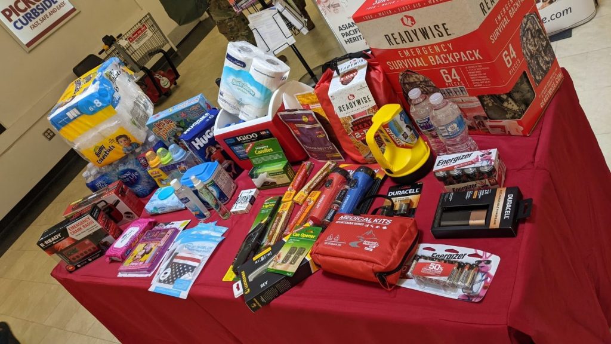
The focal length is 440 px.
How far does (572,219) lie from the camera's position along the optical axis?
1.28 m

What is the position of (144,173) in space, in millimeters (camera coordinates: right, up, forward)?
(-844, -8, 2322)

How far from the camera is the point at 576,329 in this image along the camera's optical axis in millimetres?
1078

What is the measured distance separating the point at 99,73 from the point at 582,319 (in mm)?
2315

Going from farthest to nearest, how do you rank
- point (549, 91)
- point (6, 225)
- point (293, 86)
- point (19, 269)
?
point (6, 225)
point (19, 269)
point (293, 86)
point (549, 91)

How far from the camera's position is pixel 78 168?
5.82 meters

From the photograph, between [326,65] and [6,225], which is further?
[6,225]

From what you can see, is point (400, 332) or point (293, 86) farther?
point (293, 86)

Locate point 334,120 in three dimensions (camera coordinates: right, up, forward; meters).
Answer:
(0.10, 0.18, 1.55)

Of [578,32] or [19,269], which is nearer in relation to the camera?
[578,32]

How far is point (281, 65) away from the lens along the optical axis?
1.82m

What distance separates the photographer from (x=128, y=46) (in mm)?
5895

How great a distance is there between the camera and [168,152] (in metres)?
2.07

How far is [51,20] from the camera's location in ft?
19.4

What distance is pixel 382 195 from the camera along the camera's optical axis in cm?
138

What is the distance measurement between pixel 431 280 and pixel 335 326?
353mm

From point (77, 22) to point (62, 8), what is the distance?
251 mm

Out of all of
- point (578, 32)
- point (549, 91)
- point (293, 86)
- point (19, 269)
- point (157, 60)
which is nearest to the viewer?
point (549, 91)

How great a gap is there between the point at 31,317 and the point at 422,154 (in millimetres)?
3669

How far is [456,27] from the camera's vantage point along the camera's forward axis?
115 centimetres

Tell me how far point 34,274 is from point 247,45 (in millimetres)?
3526

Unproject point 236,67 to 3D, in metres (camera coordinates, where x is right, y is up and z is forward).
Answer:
(-0.28, 0.43, 1.82)

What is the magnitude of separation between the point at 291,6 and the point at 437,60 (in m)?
1.77
